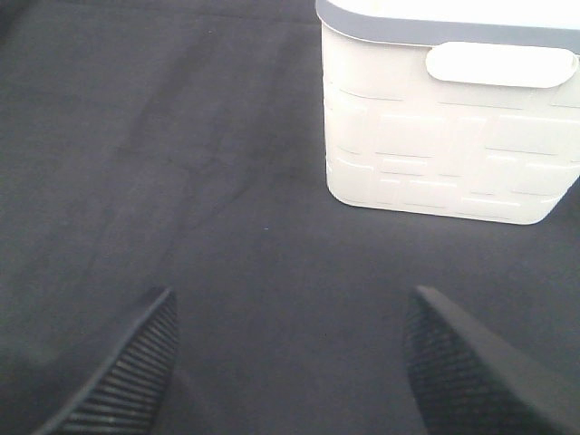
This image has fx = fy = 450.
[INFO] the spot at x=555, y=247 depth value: 425 mm
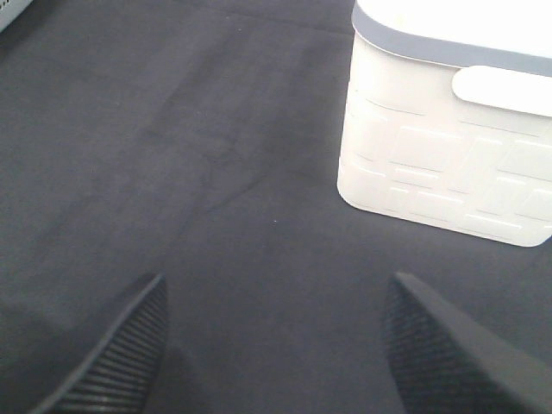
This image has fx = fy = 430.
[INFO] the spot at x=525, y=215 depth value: 399 mm
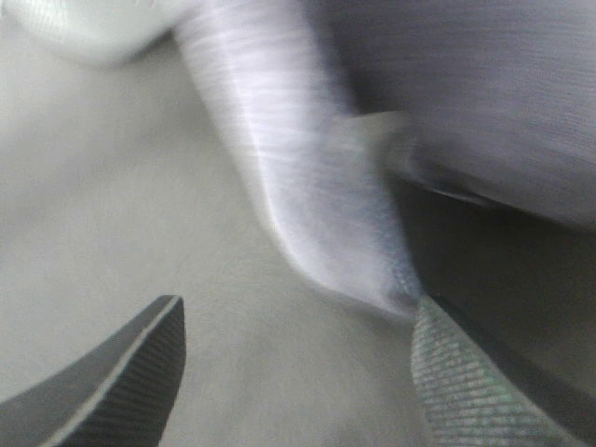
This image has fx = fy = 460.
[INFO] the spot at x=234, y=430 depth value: 178 mm
